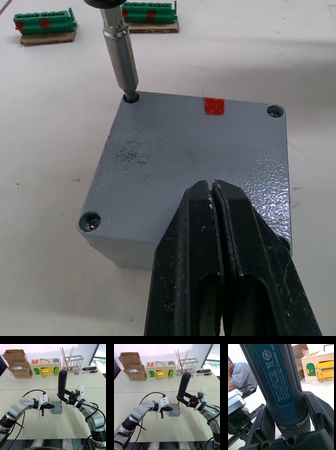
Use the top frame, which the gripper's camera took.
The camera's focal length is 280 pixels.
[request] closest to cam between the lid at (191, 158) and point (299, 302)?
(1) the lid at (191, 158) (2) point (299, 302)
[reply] 2
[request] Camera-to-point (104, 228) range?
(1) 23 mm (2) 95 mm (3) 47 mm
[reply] 2
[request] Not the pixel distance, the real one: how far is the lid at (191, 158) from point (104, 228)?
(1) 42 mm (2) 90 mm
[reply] 1
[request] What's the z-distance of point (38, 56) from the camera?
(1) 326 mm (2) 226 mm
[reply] 2
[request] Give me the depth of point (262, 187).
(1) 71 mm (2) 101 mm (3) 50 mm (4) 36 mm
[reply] 2
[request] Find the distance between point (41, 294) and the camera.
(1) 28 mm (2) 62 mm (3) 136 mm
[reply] 3
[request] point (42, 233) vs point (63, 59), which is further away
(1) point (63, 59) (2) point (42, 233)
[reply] 1
